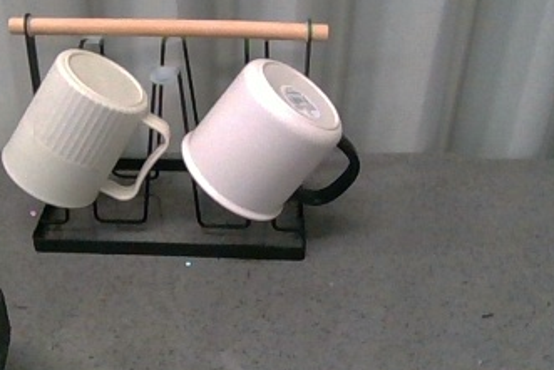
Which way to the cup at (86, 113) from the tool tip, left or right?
Left!

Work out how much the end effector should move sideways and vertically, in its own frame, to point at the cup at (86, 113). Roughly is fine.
It's 10 centimetres left and 14 centimetres down in the gripper's frame.

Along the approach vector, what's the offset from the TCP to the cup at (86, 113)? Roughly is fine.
Around 34 centimetres forward.

